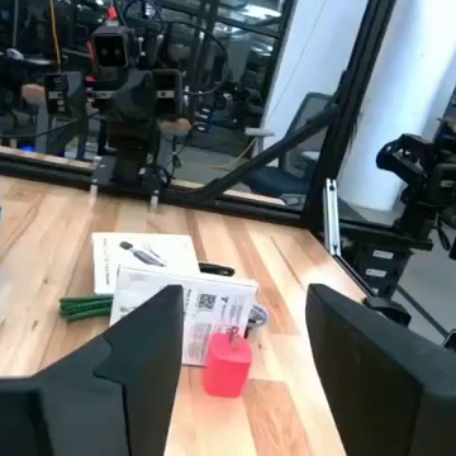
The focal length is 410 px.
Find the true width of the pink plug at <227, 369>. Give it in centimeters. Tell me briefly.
About 3.6cm.
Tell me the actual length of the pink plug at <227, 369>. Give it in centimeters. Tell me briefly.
My estimate is 5.4cm.
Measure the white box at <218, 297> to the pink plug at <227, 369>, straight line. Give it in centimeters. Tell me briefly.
Roughly 5.6cm in a straight line.
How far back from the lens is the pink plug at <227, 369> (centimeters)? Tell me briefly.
32.0cm.
